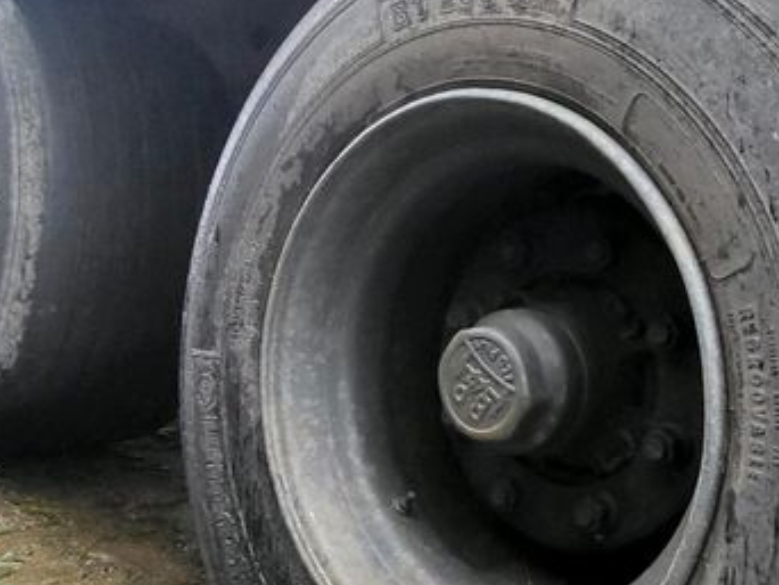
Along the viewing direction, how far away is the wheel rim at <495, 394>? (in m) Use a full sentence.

Seen from the camera, the wheel rim at <495, 394> lies at a depth of 1.009 meters.

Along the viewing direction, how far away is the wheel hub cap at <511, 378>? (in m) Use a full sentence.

Seen from the camera, the wheel hub cap at <511, 378> lies at a depth of 1.006 meters.

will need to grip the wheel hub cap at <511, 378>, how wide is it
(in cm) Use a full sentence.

Measured across, the wheel hub cap at <511, 378> comes to 13.0 centimeters.

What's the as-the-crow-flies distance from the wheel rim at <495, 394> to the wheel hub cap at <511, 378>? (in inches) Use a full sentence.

The vector from the wheel rim at <495, 394> to the wheel hub cap at <511, 378> has a length of 0.8 inches.

